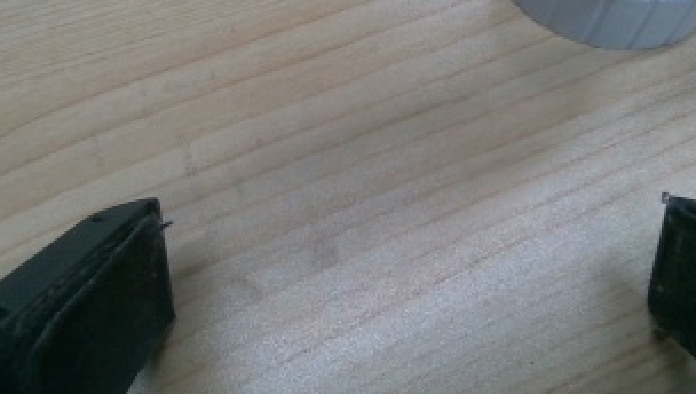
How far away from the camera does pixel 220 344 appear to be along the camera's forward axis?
9.2 cm

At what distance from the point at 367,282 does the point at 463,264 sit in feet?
0.063

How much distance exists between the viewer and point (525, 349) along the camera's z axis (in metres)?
0.090

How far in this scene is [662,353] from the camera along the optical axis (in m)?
0.089

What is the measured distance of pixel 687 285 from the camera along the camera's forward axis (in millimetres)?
76

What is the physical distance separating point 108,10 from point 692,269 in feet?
0.460

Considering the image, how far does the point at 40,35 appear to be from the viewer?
4.94 inches

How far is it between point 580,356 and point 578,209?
0.029 m

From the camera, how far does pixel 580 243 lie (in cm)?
9.9

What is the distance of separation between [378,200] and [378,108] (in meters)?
0.023

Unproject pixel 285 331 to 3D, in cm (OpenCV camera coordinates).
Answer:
(-1.2, 2.5, 9.3)

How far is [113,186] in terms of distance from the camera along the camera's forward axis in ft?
0.349

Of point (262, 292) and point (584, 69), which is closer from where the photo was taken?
point (262, 292)

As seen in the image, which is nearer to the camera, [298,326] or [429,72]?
[298,326]

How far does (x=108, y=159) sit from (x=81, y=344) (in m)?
0.058

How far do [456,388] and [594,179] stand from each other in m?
0.053

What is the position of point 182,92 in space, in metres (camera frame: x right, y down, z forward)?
(-0.039, -0.024, 0.117)

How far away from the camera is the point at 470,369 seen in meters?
0.089

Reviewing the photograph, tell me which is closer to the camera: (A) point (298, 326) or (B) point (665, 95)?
(A) point (298, 326)

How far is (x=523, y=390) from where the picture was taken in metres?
0.087

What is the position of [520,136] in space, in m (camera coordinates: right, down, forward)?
(0.038, -0.014, 0.110)
